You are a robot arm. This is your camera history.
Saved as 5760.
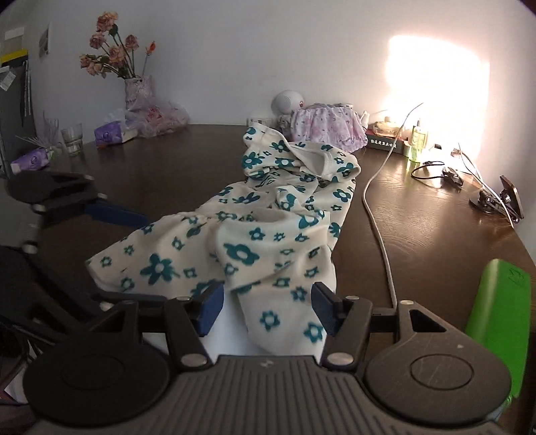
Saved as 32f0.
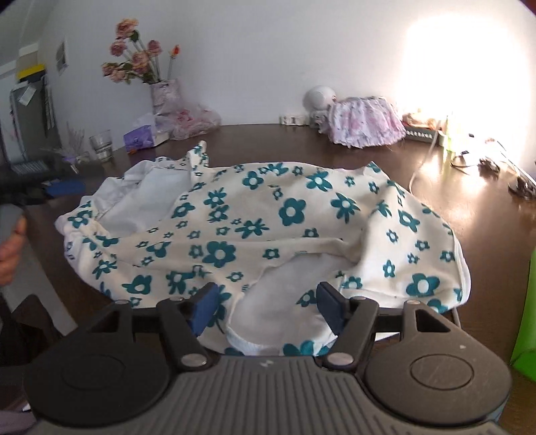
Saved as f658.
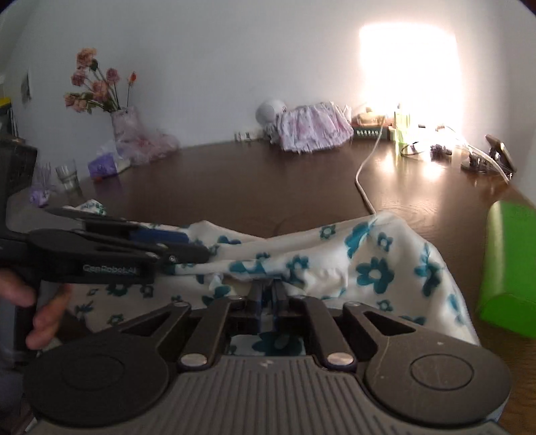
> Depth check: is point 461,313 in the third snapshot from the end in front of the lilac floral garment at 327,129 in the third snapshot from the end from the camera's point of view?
Yes.
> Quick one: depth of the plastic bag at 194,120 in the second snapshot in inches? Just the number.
32.7
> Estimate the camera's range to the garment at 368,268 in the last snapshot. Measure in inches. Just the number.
6.0
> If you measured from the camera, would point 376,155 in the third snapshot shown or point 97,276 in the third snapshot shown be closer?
point 97,276 in the third snapshot shown
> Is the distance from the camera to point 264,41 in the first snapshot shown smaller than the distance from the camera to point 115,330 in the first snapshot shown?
No.
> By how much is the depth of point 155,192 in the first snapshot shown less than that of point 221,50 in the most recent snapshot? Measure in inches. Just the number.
12.3
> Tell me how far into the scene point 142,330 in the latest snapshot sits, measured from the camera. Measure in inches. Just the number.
2.7
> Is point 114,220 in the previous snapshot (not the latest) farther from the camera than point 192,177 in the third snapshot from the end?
No.
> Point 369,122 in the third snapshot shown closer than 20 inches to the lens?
No.
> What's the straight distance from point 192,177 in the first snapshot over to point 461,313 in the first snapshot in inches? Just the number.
18.8
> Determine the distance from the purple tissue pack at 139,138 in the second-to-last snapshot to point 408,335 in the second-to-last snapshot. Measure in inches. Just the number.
36.4
